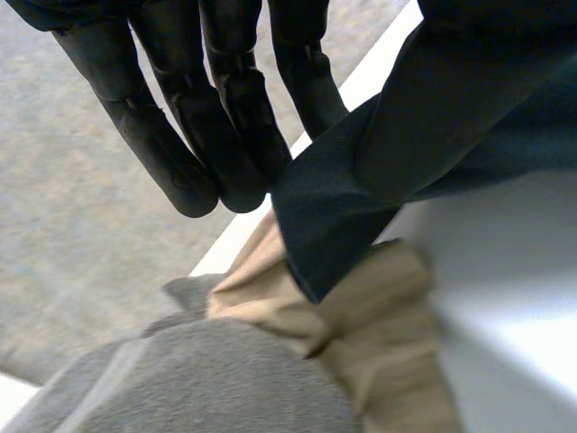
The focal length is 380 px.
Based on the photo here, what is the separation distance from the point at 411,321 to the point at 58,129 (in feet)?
1.553

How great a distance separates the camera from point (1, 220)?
46.7 cm

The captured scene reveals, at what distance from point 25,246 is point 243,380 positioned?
414 millimetres

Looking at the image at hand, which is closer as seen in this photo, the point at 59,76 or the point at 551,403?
the point at 551,403

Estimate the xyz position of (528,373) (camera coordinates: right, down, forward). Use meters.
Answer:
(0.123, 0.080, 0.190)

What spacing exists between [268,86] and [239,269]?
13.47 inches

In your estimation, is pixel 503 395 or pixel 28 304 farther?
pixel 28 304

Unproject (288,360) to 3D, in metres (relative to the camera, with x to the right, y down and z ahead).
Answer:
(0.000, 0.089, 0.230)

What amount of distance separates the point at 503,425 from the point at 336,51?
1.857ft

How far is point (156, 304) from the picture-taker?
0.580 metres

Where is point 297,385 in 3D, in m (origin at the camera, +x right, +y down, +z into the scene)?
(0.005, 0.100, 0.219)

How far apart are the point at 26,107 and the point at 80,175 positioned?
0.100 m

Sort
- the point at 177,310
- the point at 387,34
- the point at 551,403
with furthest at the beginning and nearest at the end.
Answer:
the point at 387,34
the point at 177,310
the point at 551,403

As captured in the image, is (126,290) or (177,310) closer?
(177,310)

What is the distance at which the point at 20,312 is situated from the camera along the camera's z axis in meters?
0.501

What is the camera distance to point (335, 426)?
0.208 metres

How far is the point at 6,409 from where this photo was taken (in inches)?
19.25

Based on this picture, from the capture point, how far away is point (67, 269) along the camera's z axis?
1.684ft

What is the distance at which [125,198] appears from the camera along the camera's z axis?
1.718 ft

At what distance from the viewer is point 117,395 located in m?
0.239

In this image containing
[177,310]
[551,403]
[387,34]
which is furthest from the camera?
[387,34]

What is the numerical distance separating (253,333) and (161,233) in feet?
1.136

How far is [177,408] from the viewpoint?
0.734 feet
